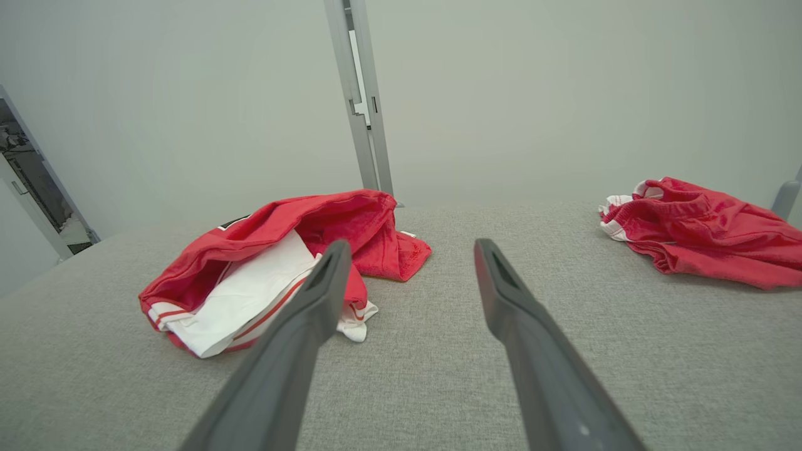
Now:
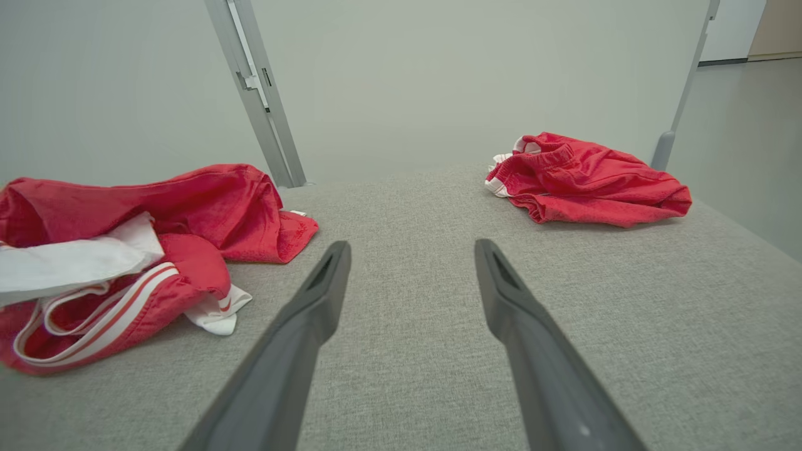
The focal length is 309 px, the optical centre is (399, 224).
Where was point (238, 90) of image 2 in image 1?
[348, 115]
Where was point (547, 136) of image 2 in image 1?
[672, 182]
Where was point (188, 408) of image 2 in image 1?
[330, 404]
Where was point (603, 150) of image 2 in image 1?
[737, 203]
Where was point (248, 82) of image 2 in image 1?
[357, 108]
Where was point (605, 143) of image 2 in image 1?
[718, 188]
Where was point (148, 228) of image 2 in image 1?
[296, 236]
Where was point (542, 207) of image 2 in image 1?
[673, 257]
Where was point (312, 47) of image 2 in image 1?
[418, 79]
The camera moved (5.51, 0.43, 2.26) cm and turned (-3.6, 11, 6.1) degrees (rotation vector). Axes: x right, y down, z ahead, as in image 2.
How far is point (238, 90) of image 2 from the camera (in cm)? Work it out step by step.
In image 1: (348, 115)
Lens distortion: small
Corrected for the turn = (348, 115) rotated by (3.6, -11, -6.1) degrees = (269, 96)
Shift in x = 269 - 238 = 31 px
Pixels from centre = 269 - 399 = -130 px
Depth = (focal length * move right - pixels from centre * move ahead) / shift = (309 * 5.51 - (-130) * 2.26) / 31 = (1702.59 - (-293.8)) / 31 = 1996.39 / 31 = 64.4 cm
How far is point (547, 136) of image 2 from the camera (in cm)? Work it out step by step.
In image 1: (672, 182)
Lens distortion: too large to triangulate
Depth by eye: about 36.7 cm
